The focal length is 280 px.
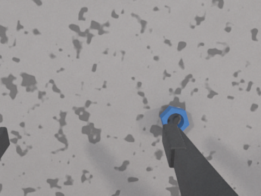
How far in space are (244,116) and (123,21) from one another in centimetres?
10.3

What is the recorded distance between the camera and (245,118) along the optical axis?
0.189m

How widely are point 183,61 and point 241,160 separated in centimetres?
8.0

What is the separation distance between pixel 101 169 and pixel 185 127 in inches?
2.52

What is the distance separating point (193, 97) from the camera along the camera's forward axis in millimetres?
185

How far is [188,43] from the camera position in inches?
7.05

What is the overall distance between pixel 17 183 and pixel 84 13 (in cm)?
12.3

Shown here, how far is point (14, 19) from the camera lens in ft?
0.561

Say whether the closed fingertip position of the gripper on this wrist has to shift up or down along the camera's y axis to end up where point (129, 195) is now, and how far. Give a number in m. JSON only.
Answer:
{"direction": "down", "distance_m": 0.051}

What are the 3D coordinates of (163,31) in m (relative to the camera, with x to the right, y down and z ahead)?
(0.021, -0.042, 0.177)

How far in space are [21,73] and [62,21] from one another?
0.141 ft

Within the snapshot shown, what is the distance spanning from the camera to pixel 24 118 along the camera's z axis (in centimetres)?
18.1

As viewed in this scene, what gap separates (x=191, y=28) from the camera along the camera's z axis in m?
0.178

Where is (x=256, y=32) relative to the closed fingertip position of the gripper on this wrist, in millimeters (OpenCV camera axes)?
(101, -59, 54)

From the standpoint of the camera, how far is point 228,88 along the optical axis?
185 millimetres

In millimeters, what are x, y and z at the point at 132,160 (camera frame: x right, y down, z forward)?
(1, 43, 190)

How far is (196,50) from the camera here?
18.0 centimetres

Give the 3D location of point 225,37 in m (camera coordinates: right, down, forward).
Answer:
(0.061, -0.039, 0.180)

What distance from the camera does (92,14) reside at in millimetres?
173

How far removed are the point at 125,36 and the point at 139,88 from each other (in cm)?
3.4
